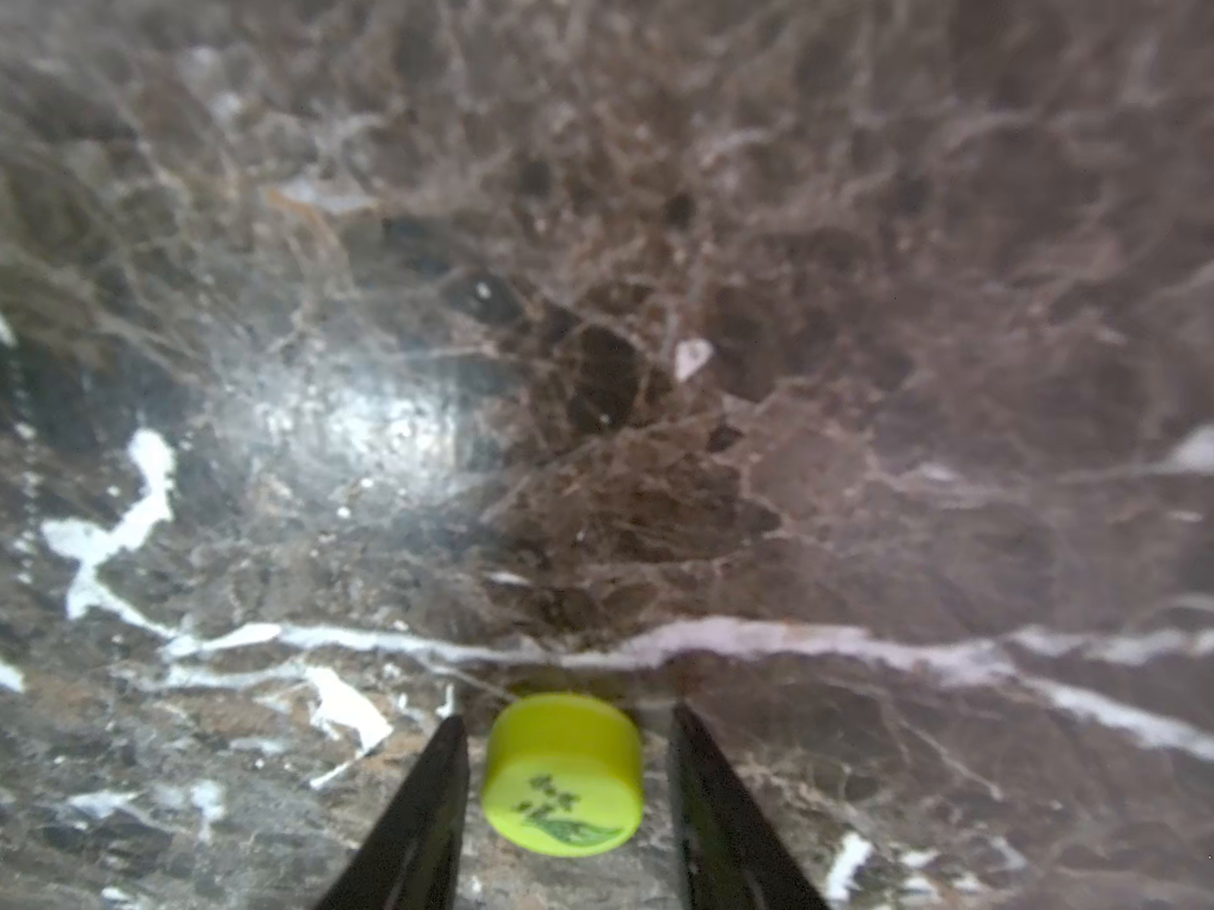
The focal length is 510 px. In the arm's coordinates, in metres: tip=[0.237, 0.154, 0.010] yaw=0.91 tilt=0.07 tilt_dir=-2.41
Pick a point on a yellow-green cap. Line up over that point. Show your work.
Yellow-green cap: at (563, 763)
Spot straight below the gripper: (569, 747)
Error right in the image ≈ -0.001 m
Error up in the image ≈ 0.006 m, ignoring height (the point only appears below the landing spot because of the viewpoint)
Image right, in the arm's axes = (cos(yaw), sin(yaw)) = (cos(0.91), sin(0.91)) = (0.614, 0.790)
Image up, in the arm's axes = (-sin(yaw), cos(yaw)) = (-0.790, 0.614)
Move = error right * image right + error up * image up = -0.001 * (0.614, 0.790) + 0.006 * (-0.790, 0.614) = (-0.005, 0.003) m
Target = tip + move = (0.237, 0.154) + (-0.005, 0.003) = (0.232, 0.157) m
Distance to move = sqrt((-0.005)^2 + 0.003^2) = 0.006 m
Lined up already (within 0.02 m)? 0.006 < 0.02, so yes
